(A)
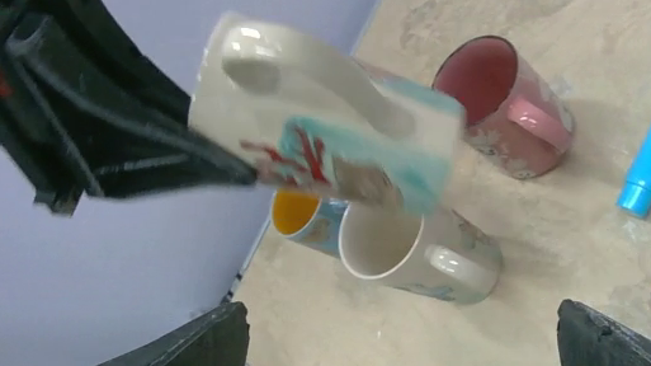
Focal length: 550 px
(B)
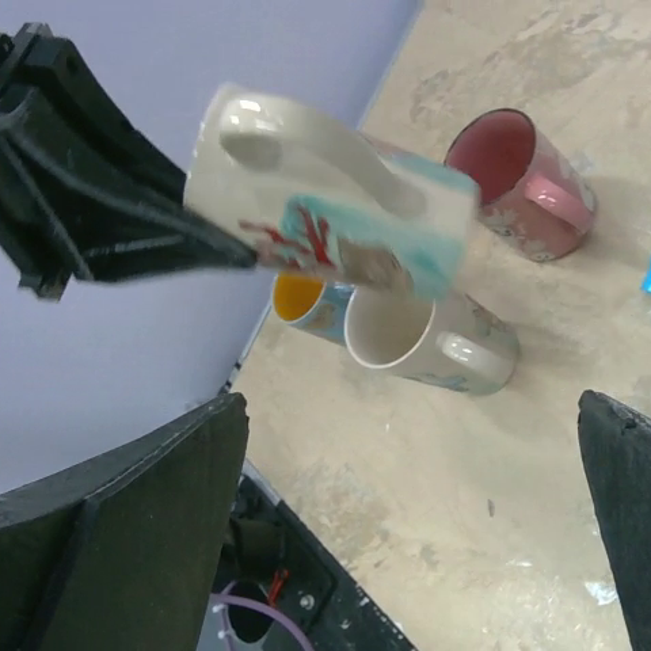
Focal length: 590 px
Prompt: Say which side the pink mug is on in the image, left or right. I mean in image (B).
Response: Right

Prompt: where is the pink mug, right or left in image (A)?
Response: Right

